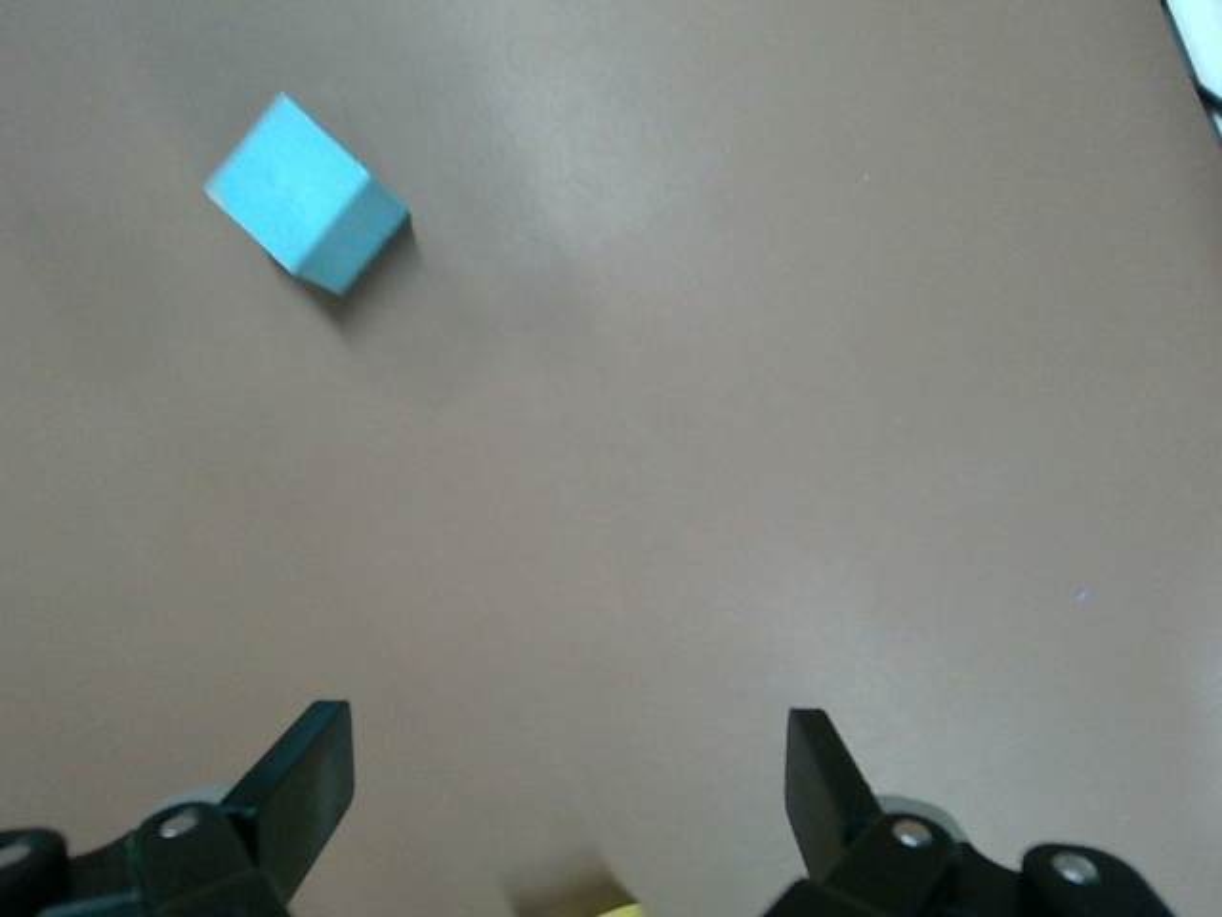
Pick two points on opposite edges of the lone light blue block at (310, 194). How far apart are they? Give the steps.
Actual size ≈ 6.1 cm
Edges: (263, 247), (349, 153)
Apparent size = √((349 − 263)² + (247 − 153)²) = 127 px
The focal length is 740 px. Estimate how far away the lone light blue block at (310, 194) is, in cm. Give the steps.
Distance = focal length × actual size / apparent size = 740 × 6.1 / 127 = 35.5 cm
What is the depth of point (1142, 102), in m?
0.390
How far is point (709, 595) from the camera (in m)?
0.417
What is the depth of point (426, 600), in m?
0.424
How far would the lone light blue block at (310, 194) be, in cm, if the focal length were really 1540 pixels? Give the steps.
Distance = focal length × actual size / apparent size = 1540 × 6.1 / 127 = 74.0 cm
